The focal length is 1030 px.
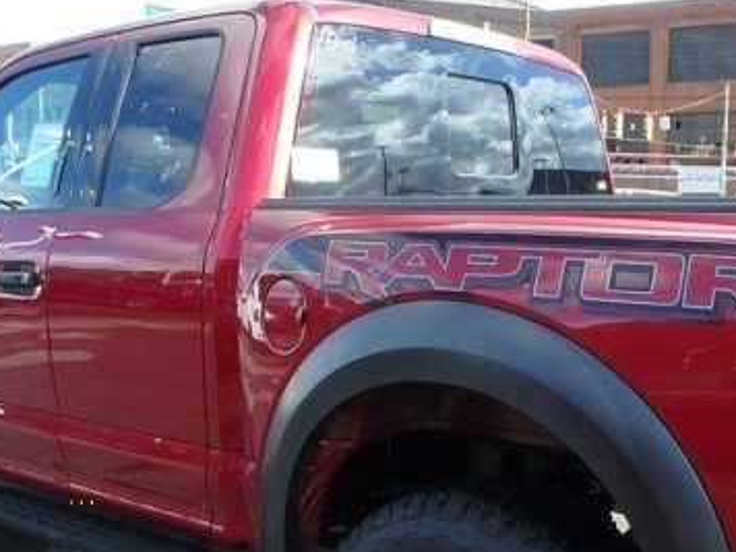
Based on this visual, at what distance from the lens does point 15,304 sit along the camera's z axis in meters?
3.33

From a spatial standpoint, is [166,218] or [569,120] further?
[569,120]

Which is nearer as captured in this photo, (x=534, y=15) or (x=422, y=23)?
(x=422, y=23)

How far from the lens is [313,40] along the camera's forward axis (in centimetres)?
295

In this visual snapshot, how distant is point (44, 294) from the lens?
3.20 meters

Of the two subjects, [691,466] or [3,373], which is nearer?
[691,466]

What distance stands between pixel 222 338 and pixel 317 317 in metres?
0.34

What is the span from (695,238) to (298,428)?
1044 millimetres

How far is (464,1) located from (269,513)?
250ft

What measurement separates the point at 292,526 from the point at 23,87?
6.39ft

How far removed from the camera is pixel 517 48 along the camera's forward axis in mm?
3707

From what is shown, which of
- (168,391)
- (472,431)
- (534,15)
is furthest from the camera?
(534,15)

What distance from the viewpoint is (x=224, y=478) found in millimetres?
2732

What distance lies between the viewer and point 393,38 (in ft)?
10.5

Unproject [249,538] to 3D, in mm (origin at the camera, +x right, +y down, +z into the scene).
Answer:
(-315, 697, 2730)

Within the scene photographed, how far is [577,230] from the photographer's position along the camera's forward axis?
6.70ft

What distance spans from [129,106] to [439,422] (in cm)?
145

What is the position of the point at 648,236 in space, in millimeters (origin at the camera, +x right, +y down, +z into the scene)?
(528, -75, 1921)

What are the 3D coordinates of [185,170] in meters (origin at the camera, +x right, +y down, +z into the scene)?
(-0.49, -0.28, 2.92)

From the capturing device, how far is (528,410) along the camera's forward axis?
2005 mm

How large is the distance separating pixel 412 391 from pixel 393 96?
1110 millimetres

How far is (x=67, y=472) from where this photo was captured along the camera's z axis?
329cm

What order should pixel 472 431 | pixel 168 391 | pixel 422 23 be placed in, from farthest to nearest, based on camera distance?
1. pixel 422 23
2. pixel 168 391
3. pixel 472 431
